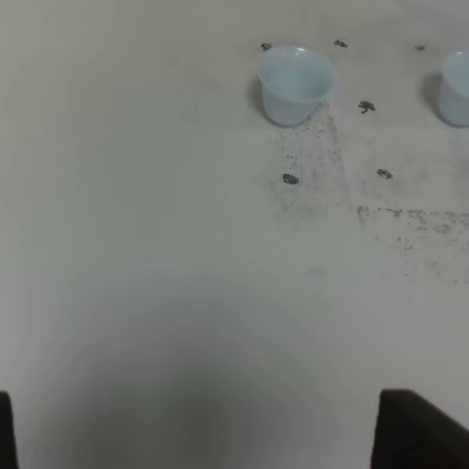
The axial distance from the jaws to the cups is 39.1 cm.
Laterally, the cups lie away from the gripper tips by 8.3 cm to the right.
Viewed through the wrist-mounted camera, the cups are displaced vertically from the gripper's boresight by 0.6 cm up.
